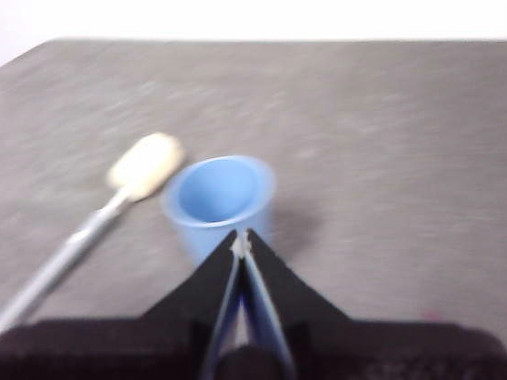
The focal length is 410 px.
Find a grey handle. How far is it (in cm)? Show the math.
Position in the image: (40, 285)
Edges: (37, 272), (53, 287)
Apparent span = sqrt((53 - 37)^2 + (287 - 272)^2) = 22 px
True span: about 2.1 cm
Depth = focal length * true span / apparent span = 410 * 2.1 / 22 = 39.1 cm
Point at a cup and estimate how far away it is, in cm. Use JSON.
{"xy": [220, 195], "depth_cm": 36.1}
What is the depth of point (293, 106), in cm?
59.8
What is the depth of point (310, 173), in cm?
48.2
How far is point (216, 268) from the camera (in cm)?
10.1
